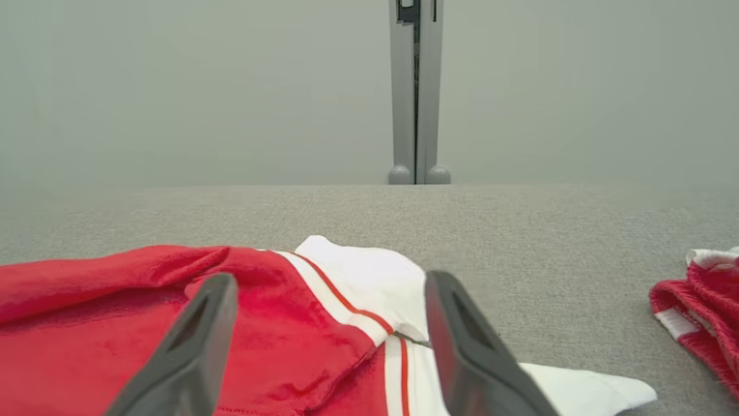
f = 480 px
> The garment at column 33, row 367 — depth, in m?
0.26 meters
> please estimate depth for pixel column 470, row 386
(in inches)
3 inches
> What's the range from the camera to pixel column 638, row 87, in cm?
75 centimeters
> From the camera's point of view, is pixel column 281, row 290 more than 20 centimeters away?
Yes
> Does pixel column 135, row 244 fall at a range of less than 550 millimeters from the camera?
Yes
